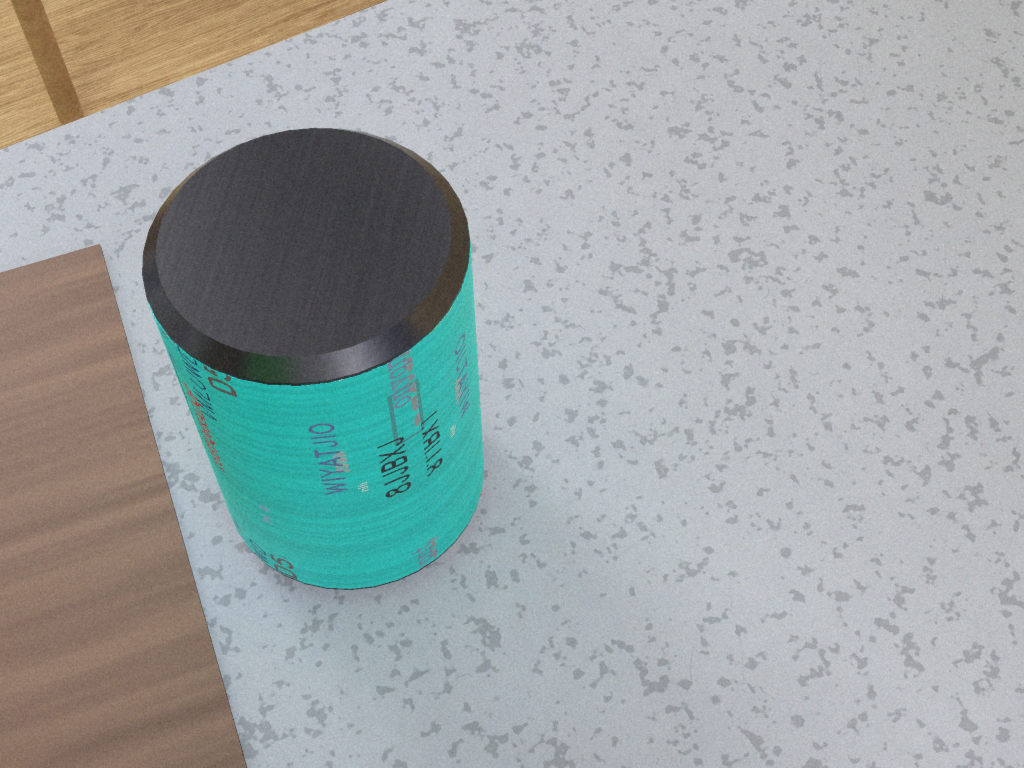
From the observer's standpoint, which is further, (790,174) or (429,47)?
(429,47)

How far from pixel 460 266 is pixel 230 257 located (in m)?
0.051

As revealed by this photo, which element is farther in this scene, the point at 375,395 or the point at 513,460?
the point at 513,460

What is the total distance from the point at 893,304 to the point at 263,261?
21.6cm

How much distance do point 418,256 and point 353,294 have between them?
0.017 m

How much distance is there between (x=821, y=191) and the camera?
1.502 ft

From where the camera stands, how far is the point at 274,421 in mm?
304

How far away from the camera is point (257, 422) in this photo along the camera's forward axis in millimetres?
306

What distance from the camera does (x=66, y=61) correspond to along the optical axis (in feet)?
5.143

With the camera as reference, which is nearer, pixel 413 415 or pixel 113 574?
pixel 413 415

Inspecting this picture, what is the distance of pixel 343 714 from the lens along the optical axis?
1.182ft

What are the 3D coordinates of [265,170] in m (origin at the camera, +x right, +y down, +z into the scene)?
(-0.057, -0.049, 0.319)

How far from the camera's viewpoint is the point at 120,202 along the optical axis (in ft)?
1.507

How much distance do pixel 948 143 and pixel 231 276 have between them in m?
0.275

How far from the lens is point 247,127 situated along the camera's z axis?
0.478m

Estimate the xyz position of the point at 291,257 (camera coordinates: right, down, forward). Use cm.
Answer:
(-4.9, -2.8, 30.4)

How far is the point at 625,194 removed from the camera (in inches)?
18.04
